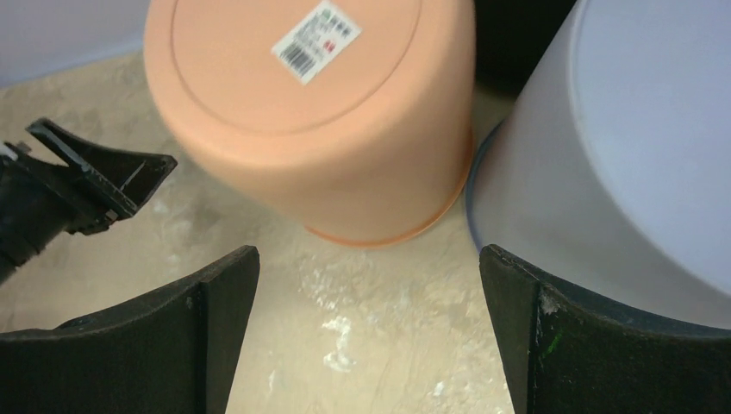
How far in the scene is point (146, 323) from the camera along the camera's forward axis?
74mm

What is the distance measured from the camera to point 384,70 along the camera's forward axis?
18.9 centimetres

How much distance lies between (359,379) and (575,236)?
0.30 meters

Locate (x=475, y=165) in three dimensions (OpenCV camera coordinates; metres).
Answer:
(0.114, -0.052, 0.410)

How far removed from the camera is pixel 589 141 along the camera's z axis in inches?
6.00

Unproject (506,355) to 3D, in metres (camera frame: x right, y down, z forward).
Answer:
(0.044, 0.047, 0.122)

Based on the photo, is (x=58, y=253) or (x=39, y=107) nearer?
(x=58, y=253)

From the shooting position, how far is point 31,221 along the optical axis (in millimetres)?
287

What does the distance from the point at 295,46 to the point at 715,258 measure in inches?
8.32

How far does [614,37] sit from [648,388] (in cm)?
14.7

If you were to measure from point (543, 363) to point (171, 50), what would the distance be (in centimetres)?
24.3

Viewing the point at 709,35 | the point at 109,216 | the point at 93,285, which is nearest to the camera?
the point at 709,35

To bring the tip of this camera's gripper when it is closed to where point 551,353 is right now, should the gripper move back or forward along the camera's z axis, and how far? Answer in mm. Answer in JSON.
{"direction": "back", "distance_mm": 57}

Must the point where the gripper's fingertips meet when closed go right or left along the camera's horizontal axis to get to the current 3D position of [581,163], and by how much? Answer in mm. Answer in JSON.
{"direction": "right", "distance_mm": 92}

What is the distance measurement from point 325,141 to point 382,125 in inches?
1.17

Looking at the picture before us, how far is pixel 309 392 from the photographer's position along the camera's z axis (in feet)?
1.36

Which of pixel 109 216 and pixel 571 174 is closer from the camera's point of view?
pixel 571 174

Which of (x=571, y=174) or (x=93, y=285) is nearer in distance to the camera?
(x=571, y=174)

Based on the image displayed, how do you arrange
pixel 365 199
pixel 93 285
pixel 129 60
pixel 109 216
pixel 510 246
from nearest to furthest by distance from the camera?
pixel 365 199 < pixel 510 246 < pixel 109 216 < pixel 93 285 < pixel 129 60

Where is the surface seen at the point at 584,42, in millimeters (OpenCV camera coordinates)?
(90, -72, 156)

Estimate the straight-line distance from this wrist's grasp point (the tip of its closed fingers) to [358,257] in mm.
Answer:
282

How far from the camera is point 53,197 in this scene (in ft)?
0.97

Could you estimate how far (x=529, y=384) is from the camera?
0.10 m

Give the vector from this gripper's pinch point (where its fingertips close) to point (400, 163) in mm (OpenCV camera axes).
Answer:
(18, -45, 71)

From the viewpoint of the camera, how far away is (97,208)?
32.1 centimetres

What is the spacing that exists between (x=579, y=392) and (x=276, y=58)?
199 mm

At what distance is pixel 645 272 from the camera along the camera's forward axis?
16.1 cm
